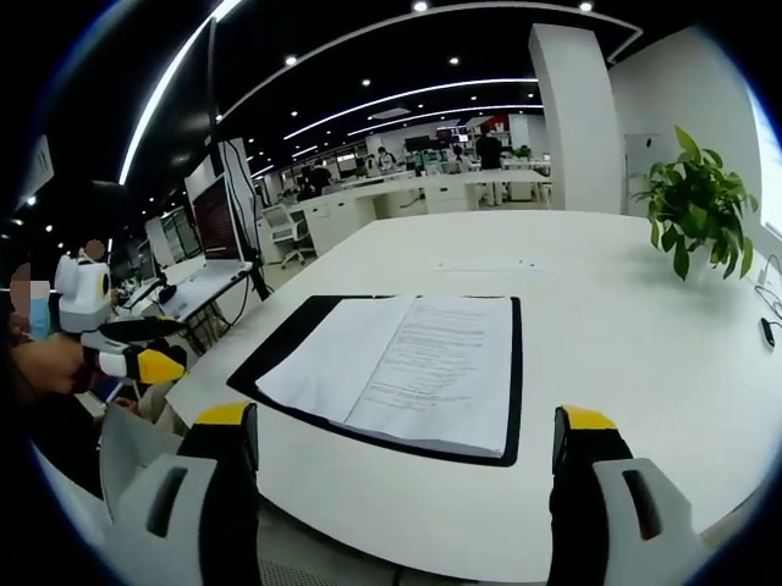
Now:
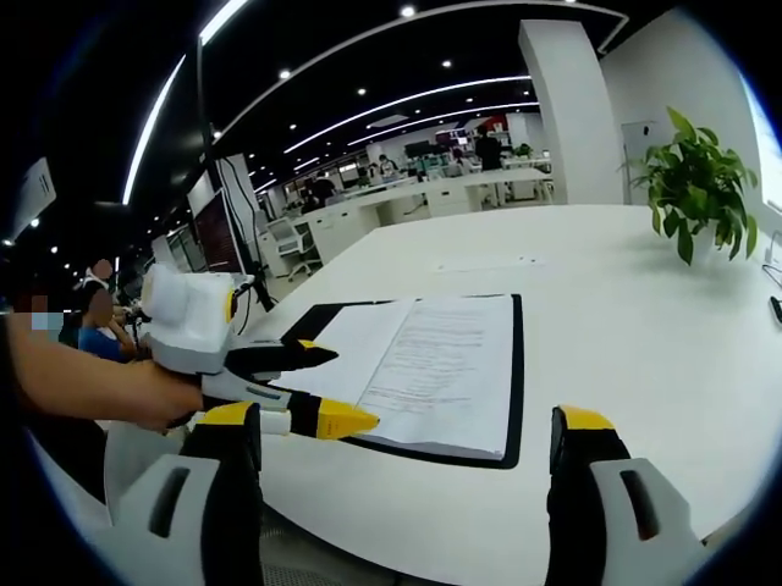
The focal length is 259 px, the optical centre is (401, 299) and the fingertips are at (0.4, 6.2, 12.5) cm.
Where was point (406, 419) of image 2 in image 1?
[408, 416]
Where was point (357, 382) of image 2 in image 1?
[357, 377]
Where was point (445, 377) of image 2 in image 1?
[447, 376]
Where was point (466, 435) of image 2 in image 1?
[467, 433]
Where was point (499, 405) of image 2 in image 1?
[498, 405]
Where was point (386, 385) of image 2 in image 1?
[388, 381]
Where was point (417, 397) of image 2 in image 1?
[419, 394]
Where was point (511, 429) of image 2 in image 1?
[510, 428]
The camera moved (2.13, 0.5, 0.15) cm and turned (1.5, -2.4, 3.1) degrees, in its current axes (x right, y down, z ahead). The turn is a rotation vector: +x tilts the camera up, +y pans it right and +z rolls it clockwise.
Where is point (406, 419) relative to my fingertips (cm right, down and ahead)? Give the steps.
Same point in image 1: (408, 416)
Lens distortion: small
Corrected for the turn = (408, 416) rotated by (-1.5, 2.4, -3.1) degrees = (426, 424)
Shift in x = 426 - 406 = 20 px
Pixels from centre = 426 - 401 = 25 px
Depth = (focal length * move right - pixels from centre * move ahead) / shift = (259 * 2.13 - 25 * 0.15) / 20 = (551.67 - 3.75) / 20 = 547.92 / 20 = 27.4 cm
Right of the camera: about 0.6 cm
Down from the camera: about 13.7 cm
From the fingertips = (right, down, depth) - fingertips = (0.6, 13.7, 27.4) - (0.4, 6.2, 12.5) = (0.2, 7.5, 14.9) cm
If I closed now, would that point be between the fingertips? no
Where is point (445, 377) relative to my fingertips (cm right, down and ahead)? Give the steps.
Same point in image 1: (447, 376)
Lens distortion: small
Corrected for the turn = (447, 376) rotated by (-1.5, 2.4, -3.1) degrees = (463, 381)
Shift in x = 463 - 445 = 18 px
Pixels from centre = 463 - 401 = 62 px
Depth = (focal length * move right - pixels from centre * move ahead) / shift = (259 * 2.13 - 62 * 0.15) / 18 = (551.67 - 9.3) / 18 = 542.37 / 18 = 30.1 cm
Right of the camera: about 5.4 cm
Down from the camera: about 9.5 cm
From the fingertips = (right, down, depth) - fingertips = (5.4, 9.5, 30.1) - (0.4, 6.2, 12.5) = (5.0, 3.3, 17.6) cm
If I closed now, would that point be between the fingertips? no
